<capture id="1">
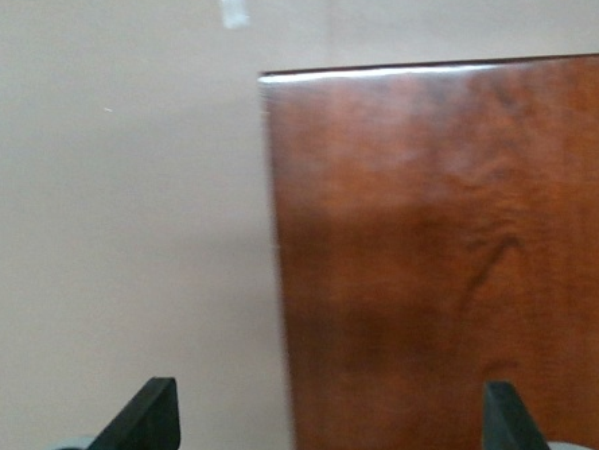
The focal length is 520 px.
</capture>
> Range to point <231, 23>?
About 0.527 m.
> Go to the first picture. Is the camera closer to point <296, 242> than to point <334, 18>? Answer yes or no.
Yes.
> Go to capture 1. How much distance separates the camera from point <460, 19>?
About 0.502 m.
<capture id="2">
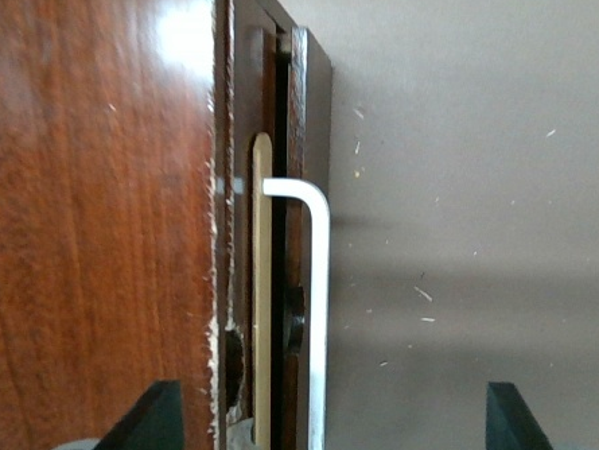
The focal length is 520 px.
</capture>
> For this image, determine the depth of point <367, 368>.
About 0.412 m.
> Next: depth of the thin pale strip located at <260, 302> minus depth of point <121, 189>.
About 0.050 m.
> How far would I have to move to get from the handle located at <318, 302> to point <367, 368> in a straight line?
About 0.189 m.
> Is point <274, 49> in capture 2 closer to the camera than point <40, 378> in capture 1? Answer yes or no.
Yes.
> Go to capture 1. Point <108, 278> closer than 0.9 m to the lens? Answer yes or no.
Yes.
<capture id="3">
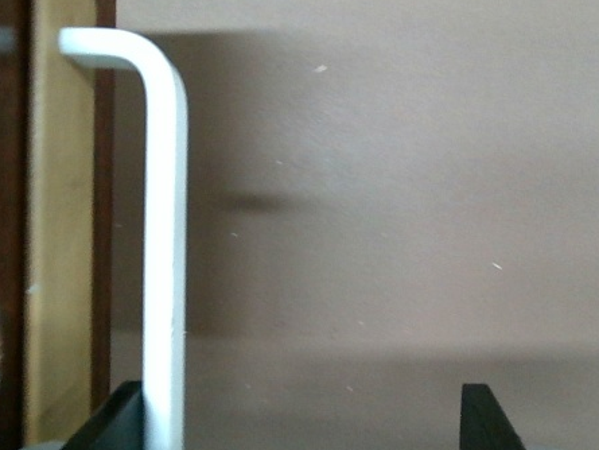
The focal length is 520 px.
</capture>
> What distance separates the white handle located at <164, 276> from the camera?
About 0.138 m.
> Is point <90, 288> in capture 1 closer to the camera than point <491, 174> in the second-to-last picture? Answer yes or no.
No.
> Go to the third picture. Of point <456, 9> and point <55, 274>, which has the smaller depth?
Point <55, 274>.
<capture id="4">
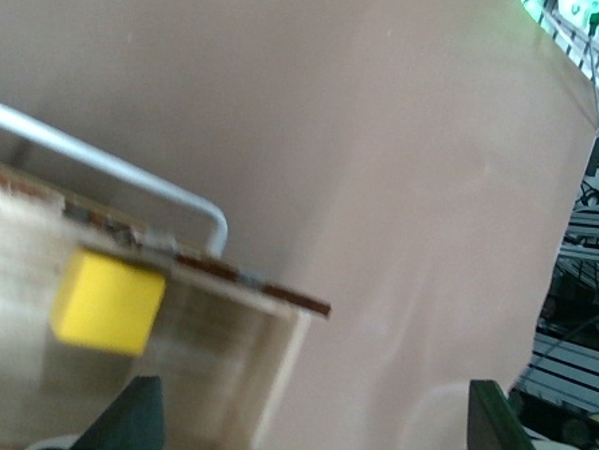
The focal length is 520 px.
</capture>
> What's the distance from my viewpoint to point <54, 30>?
About 0.441 m.
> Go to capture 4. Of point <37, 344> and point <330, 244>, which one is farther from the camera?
Point <330, 244>.
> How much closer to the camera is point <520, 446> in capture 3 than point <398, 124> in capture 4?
0.511 m.
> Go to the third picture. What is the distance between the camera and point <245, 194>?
About 0.292 m.
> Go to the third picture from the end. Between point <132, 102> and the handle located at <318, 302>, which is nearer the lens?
Point <132, 102>.
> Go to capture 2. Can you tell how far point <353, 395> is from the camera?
About 0.418 m.
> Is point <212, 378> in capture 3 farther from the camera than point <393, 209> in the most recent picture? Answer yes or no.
No.
